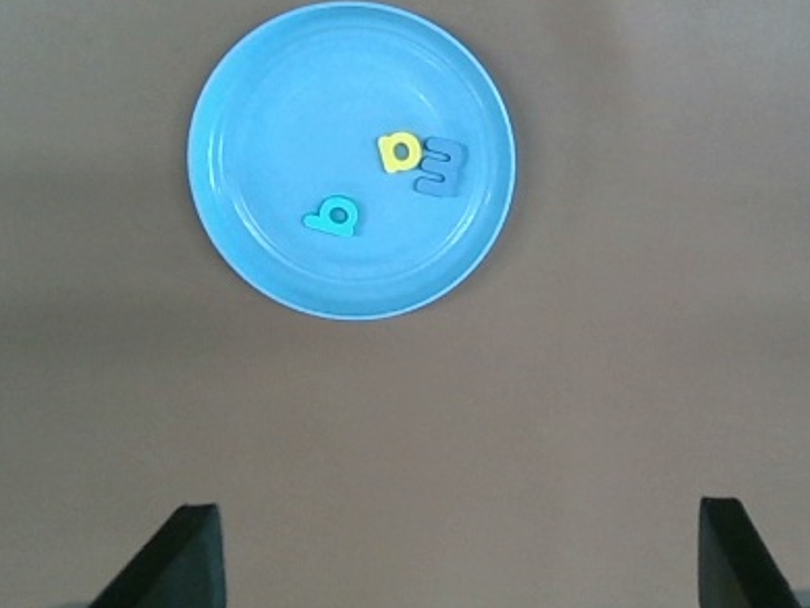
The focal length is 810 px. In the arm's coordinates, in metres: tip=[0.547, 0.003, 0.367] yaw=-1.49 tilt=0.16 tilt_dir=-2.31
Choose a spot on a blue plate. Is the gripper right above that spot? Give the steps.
Blue plate: pixel (349, 225)
Where the gripper would land: (437, 195)
Gap right in the picture ≈ -0.057 m
Gap up in the picture ≈ -0.016 m
Picture right, in the arm's axes = (cos(yaw), sin(yaw)) = (cos(-1.49), sin(-1.49)) = (0.081, -0.997)
Picture up, in the arm's axes = (-sin(yaw), cos(yaw)) = (0.997, 0.081)
Move = gap right × picture right + gap up × picture up = -0.057 × (0.081, -0.997) + (-0.016) × (0.997, 0.081) = (-0.021, 0.056) m
New position = tip + move = (0.547, 0.003) + (-0.021, 0.056) = (0.526, 0.059) m
Distance to move = √((-0.021)² + 0.056²) = 0.060 m
Lined up (within 0.02 m)? 0.060 ≥ 0.02, so no
